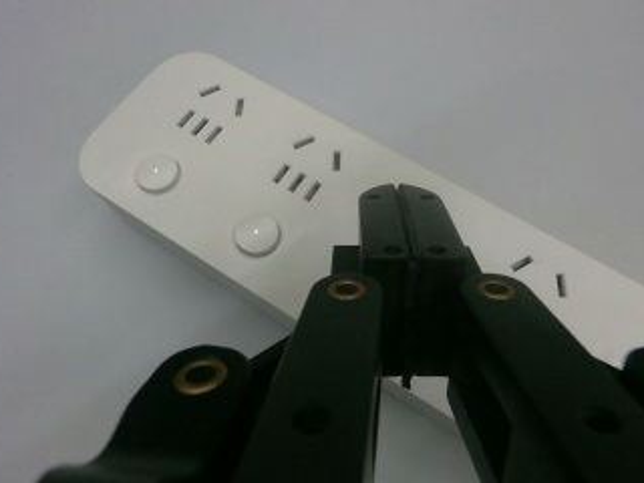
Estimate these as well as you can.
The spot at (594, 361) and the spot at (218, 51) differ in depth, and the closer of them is the spot at (594, 361).
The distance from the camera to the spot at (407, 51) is 207 mm.
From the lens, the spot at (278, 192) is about 150 mm away.
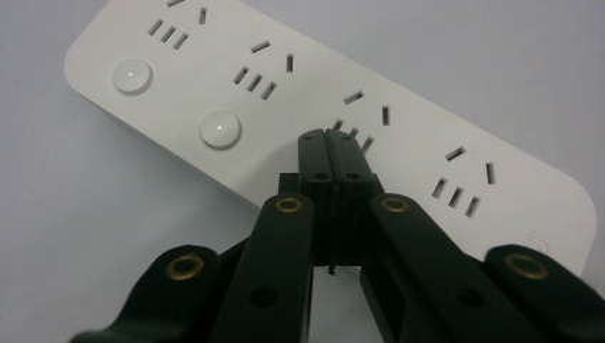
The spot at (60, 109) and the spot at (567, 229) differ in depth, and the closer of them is the spot at (567, 229).
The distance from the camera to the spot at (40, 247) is 134 mm.
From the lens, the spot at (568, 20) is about 160 mm away.
